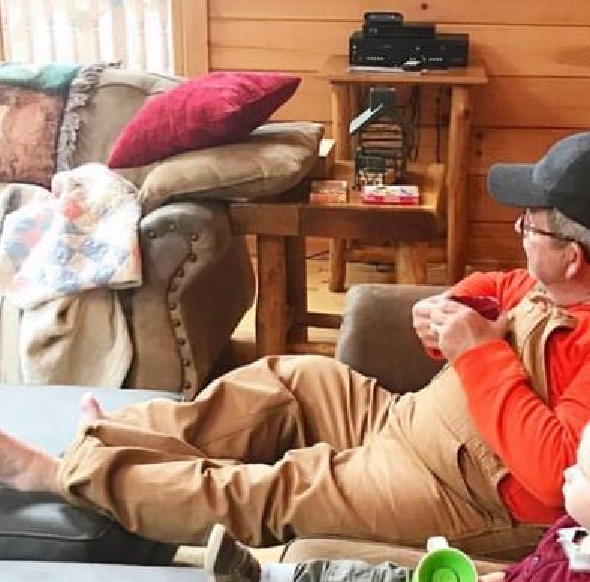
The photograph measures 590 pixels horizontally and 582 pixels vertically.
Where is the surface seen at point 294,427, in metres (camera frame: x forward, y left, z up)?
(2.07, 0.00, -0.25)

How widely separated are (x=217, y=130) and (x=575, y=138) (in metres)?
1.39

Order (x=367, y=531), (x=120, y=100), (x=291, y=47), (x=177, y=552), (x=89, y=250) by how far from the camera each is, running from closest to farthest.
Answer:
1. (x=367, y=531)
2. (x=177, y=552)
3. (x=89, y=250)
4. (x=120, y=100)
5. (x=291, y=47)

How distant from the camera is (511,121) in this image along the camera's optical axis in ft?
13.5

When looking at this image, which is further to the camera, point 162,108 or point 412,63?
point 412,63

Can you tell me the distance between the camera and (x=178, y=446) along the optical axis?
1942 mm

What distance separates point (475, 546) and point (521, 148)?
2.69 m

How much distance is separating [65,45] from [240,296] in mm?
1642

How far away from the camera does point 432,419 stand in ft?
5.82

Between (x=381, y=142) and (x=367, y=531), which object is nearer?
(x=367, y=531)

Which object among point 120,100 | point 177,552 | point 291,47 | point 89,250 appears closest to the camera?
point 177,552

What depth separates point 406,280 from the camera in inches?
123

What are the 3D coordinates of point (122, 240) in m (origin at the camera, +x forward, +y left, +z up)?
(2.75, 0.41, 0.12)

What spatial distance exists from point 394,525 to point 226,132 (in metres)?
1.53

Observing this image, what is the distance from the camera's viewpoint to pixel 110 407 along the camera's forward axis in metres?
2.13

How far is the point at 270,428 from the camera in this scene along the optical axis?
6.73 ft

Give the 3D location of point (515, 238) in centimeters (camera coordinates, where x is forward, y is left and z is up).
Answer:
(429, -84, 20)

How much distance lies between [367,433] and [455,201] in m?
1.94

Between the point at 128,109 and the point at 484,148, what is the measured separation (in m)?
1.45

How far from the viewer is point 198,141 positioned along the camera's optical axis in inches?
117

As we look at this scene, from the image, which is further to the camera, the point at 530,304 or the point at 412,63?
the point at 412,63

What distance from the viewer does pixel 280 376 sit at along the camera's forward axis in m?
2.12

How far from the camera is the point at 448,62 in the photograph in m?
3.84
